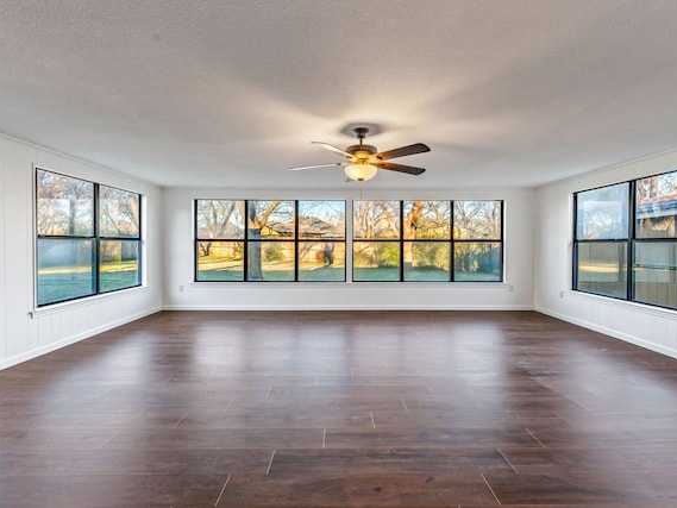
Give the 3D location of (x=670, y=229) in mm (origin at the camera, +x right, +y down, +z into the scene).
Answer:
(4016, -301, 4262)

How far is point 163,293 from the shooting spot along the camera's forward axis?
695 centimetres

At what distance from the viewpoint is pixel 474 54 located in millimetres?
2024

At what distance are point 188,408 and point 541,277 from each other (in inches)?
252

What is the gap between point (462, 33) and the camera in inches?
72.6

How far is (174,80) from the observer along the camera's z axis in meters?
2.37

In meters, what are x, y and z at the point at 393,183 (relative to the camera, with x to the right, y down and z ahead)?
(0.96, -1.23, 6.21)

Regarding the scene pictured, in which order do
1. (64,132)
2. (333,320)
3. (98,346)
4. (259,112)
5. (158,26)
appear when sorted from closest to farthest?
(158,26)
(259,112)
(64,132)
(98,346)
(333,320)

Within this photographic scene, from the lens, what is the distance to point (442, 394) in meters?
2.97

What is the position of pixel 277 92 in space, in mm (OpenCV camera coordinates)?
(-435, -1159, 2538)

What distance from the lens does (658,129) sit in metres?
3.31

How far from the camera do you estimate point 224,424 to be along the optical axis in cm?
249

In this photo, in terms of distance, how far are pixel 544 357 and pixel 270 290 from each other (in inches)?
186

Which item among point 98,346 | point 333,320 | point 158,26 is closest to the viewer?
point 158,26

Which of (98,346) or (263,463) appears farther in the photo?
(98,346)

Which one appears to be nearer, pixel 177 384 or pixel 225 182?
pixel 177 384

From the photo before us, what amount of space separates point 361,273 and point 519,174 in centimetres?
327

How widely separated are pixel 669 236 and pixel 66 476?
6.14 meters

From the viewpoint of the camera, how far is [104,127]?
3347 mm

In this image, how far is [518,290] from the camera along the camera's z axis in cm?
691

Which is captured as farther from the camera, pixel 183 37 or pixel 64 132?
pixel 64 132

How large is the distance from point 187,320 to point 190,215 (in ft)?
6.94

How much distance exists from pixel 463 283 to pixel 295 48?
592 cm
